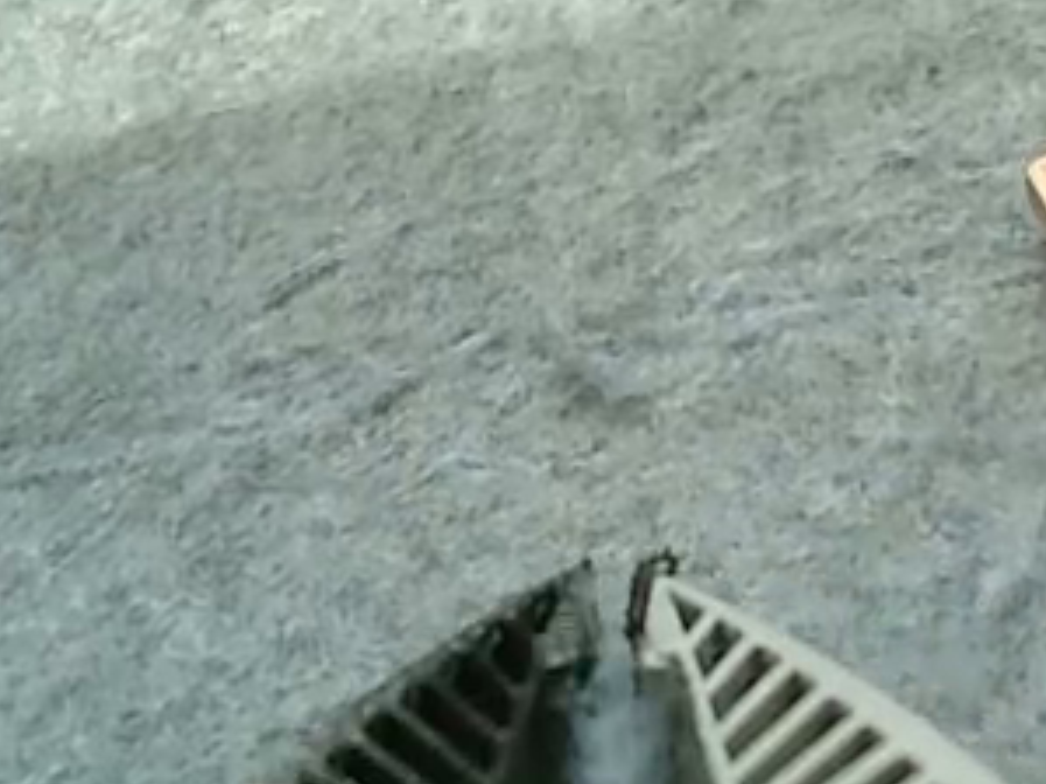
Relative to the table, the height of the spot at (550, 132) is 0.0 cm.
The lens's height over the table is 17.1 cm.
